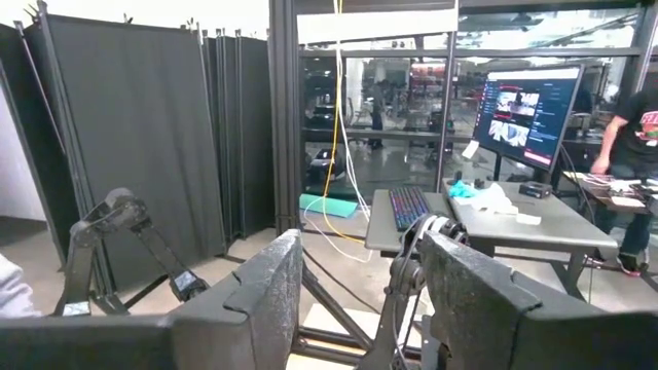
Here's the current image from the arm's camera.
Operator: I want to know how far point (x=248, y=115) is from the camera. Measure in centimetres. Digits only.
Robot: 272.6
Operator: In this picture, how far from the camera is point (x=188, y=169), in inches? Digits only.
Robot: 93.6
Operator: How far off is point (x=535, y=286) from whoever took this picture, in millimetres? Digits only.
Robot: 67
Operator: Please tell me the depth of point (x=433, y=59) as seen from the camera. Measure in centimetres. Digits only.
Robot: 342.7
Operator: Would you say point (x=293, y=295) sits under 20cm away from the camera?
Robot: Yes.
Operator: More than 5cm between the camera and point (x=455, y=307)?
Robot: Yes.
